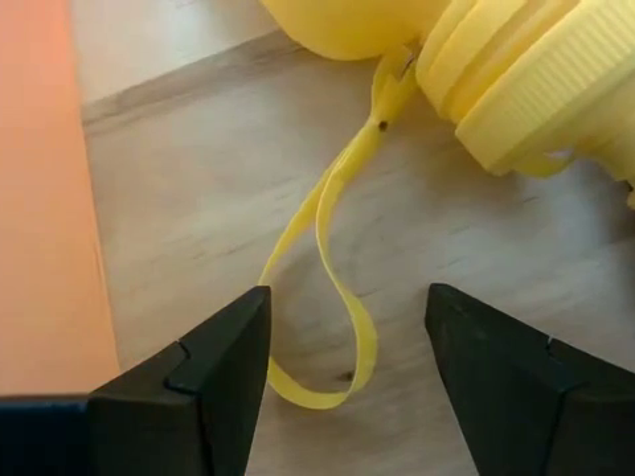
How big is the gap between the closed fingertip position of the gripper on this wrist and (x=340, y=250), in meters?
0.017

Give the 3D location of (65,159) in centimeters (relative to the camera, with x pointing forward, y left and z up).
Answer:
(12.3, 7.3, 2.3)

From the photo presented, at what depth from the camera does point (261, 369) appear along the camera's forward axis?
0.092 metres

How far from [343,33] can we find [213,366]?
75 millimetres

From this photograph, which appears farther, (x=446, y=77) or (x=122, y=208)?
(x=122, y=208)

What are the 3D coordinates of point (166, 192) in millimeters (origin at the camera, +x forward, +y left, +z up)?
(121, 43, 13)

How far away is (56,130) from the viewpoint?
4.89 inches

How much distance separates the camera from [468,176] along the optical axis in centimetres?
11.3

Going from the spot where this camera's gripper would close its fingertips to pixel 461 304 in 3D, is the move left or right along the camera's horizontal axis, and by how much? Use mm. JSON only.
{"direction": "right", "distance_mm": 20}

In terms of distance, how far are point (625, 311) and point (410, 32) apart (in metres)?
0.084

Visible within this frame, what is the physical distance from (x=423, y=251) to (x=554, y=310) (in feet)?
0.115

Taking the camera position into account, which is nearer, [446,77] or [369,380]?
[446,77]

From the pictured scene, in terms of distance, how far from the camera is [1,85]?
12.7 cm

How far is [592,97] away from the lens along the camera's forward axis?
2.57 inches

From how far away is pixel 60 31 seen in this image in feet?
0.425

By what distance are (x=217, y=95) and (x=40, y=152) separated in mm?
54

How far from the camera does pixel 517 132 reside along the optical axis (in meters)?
0.072

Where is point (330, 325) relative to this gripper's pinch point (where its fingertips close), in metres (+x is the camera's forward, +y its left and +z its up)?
(0.003, 0.007, -0.004)

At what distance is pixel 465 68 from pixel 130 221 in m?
0.094

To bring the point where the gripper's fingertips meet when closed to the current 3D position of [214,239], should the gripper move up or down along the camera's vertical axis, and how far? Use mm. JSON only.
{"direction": "up", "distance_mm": 18}

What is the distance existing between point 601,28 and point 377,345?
8.0 centimetres

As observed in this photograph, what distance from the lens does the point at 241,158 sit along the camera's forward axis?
0.393 feet

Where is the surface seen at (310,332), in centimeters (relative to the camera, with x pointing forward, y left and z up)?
(11.2, 0.2, -2.5)

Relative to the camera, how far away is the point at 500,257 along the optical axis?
10.9cm

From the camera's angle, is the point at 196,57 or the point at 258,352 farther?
the point at 196,57
